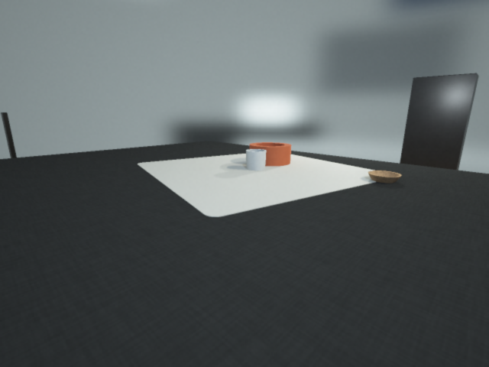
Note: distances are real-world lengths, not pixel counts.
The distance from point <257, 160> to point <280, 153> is 82 millimeters.
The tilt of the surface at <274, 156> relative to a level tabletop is 90°.
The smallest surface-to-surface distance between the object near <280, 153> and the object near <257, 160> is 16 millimeters.
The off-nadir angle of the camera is 75°.
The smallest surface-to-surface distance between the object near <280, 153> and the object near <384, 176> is 199 millimeters.
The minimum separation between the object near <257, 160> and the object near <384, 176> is 219 millimeters.
